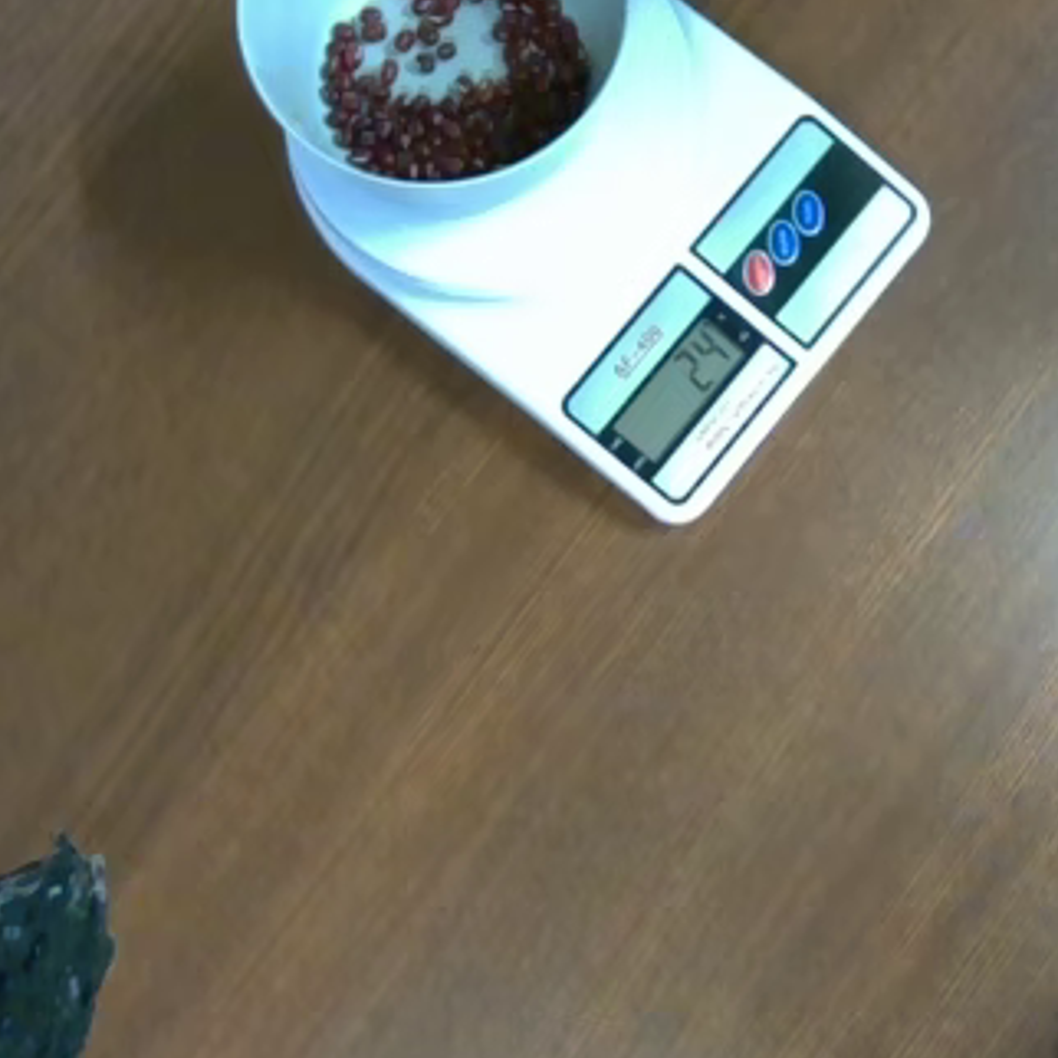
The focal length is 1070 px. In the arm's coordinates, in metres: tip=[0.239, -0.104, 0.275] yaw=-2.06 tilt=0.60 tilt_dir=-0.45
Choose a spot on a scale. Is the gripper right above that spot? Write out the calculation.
Scale: pixel (652, 284)
Where the gripper would land: (637, 760)
Offset right in the image ≈ 0.005 m
Offset up in the image ≈ 0.167 m
Image right, in the arm's axes = (cos(yaw), sin(yaw)) = (cos(-2.06), sin(-2.06)) = (-0.470, -0.883)
Image up, in the arm's axes = (-sin(yaw), cos(yaw)) = (0.883, -0.470)
Move = offset right * image right + offset up * image up = 0.005 * (-0.470, -0.883) + 0.167 * (0.883, -0.470) = (0.145, -0.083) m
New position = tip + move = (0.239, -0.104) + (0.145, -0.083) = (0.384, -0.187) m
Distance to move = sqrt(0.145^2 + (-0.083)^2) = 0.167 m
Lined up (within 0.02 m)? 0.167 >= 0.02, so no
